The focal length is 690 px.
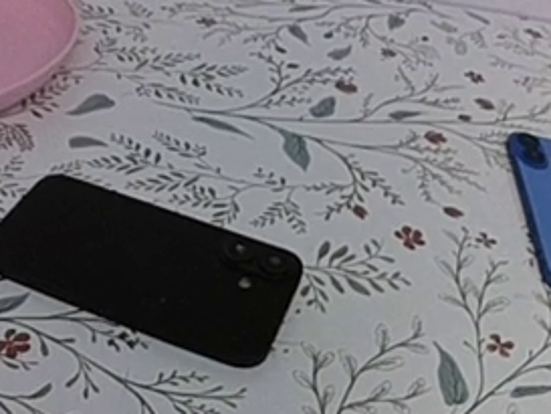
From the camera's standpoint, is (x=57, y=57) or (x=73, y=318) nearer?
(x=73, y=318)

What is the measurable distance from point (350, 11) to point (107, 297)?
372mm

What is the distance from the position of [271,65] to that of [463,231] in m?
0.190

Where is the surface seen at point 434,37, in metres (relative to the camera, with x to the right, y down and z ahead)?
(0.134, -0.146, 0.566)

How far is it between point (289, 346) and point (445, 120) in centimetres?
23.4

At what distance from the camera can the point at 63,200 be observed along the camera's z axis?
1.113 ft

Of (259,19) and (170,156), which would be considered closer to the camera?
(170,156)

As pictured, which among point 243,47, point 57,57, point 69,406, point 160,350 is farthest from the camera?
point 243,47

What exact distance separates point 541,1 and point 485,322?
1.450ft

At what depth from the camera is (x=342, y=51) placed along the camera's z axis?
51.6 cm

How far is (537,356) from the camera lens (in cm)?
31.2

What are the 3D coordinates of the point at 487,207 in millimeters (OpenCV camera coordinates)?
(126, -1, 395)

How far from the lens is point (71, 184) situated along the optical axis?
0.349m

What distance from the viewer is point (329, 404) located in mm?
279

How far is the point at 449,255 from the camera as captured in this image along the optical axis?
36.0 centimetres

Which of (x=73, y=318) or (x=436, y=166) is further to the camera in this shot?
(x=436, y=166)

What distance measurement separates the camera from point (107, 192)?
0.349 metres

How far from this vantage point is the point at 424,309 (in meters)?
0.327

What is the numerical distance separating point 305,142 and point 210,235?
0.110 m

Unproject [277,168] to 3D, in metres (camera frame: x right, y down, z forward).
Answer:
(0.001, -0.022, 0.396)

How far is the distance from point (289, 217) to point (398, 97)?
0.518ft

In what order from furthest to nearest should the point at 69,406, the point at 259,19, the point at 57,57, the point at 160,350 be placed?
the point at 259,19, the point at 57,57, the point at 160,350, the point at 69,406

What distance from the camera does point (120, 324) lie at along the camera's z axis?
0.968 feet
